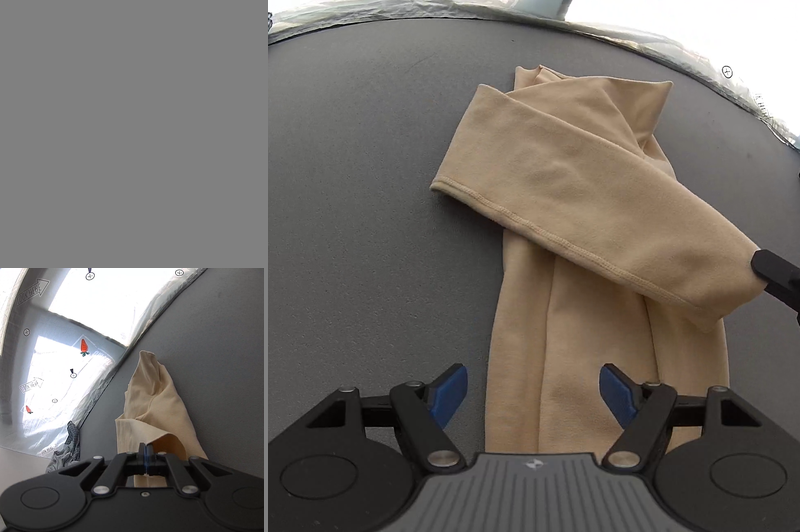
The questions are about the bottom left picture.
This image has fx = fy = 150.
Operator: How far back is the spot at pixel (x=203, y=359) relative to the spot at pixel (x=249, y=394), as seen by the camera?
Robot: ~9.2 cm
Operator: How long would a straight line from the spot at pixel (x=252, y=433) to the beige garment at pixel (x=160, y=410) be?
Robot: ~15.3 cm
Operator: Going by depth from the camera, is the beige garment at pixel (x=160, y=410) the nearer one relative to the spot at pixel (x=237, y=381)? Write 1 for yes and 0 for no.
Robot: 0
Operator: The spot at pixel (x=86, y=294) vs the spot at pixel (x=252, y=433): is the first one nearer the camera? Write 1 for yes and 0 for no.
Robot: 0
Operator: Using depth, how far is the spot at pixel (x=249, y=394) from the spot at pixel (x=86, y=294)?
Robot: ~50.1 cm
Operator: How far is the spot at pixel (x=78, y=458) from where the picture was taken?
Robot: ~68.1 cm
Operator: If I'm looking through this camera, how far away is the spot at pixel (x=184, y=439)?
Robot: ~18.8 cm
